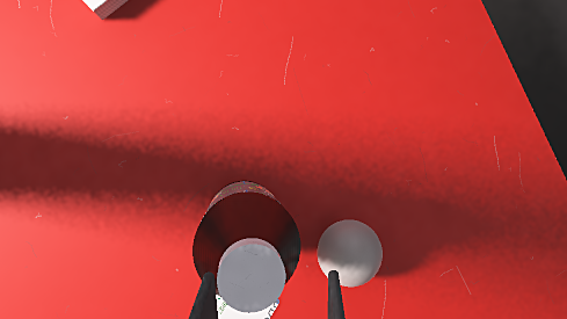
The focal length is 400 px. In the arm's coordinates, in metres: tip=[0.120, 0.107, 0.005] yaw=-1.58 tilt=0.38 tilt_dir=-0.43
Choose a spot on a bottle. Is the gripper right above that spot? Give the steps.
Bottle: pixel (249, 259)
Spot straight below the gripper: (263, 262)
Offset right in the picture ≈ -0.006 m
Offset up in the picture ≈ 0.002 m
Picture right, in the arm's axes = (cos(yaw), sin(yaw)) = (cos(-1.58), sin(-1.58)) = (-0.009, -1.000)
Picture up, in the arm's axes = (-sin(yaw), cos(yaw)) = (1.000, -0.009)
Move = offset right * picture right + offset up * picture up = -0.006 * (-0.009, -1.000) + 0.002 * (1.000, -0.009) = (0.002, 0.006) m
New position = tip + move = (0.120, 0.107) + (0.002, 0.006) = (0.122, 0.113) m
Length of the move = sqrt(0.002^2 + 0.006^2) = 0.006 m
Lined up (within 0.02 m)? 0.006 < 0.02, so yes
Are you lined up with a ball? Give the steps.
Ball: pixel (350, 252)
Spot straight below the gripper: (263, 262)
Offset right in the picture ≈ 0.079 m
Offset up in the picture ≈ -0.032 m, after correcting for the viewing angle (in raw pixels, the point is above the landing spot)
Picture right, in the arm's axes = (cos(yaw), sin(yaw)) = (cos(-1.58), sin(-1.58)) = (-0.009, -1.000)
Picture up, in the arm's axes = (-sin(yaw), cos(yaw)) = (1.000, -0.009)
Move = offset right * picture right + offset up * picture up = 0.079 * (-0.009, -1.000) + (-0.032) * (1.000, -0.009) = (-0.033, -0.079) m
New position = tip + move = (0.120, 0.107) + (-0.033, -0.079) = (0.087, 0.028) m
Length of the move = sqrt((-0.033)^2 + (-0.079)^2) = 0.086 m
Lined up (within 0.02 m)? 0.086 >= 0.02, so no
